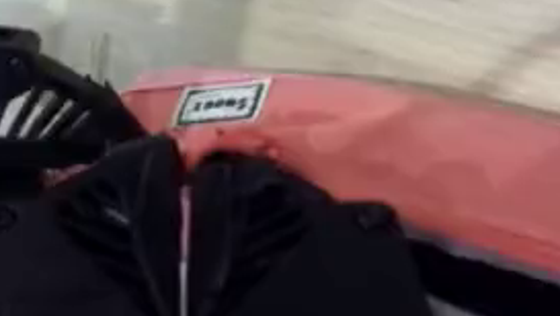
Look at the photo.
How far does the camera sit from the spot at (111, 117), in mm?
237
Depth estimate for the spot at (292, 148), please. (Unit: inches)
9.4
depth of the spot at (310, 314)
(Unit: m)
0.130
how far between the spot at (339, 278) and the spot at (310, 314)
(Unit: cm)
1.1
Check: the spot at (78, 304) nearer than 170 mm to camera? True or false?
True.
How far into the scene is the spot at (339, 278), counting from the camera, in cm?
13.8
